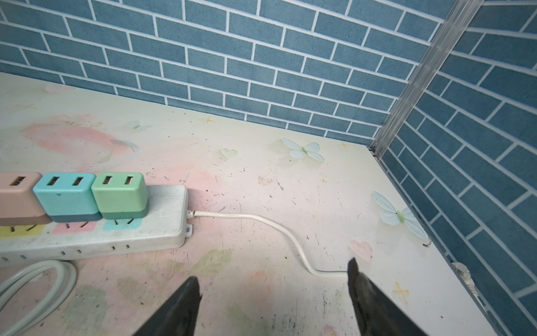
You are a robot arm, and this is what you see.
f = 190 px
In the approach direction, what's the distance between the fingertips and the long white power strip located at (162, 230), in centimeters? 10.6 centimeters
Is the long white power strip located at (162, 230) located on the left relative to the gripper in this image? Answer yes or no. yes
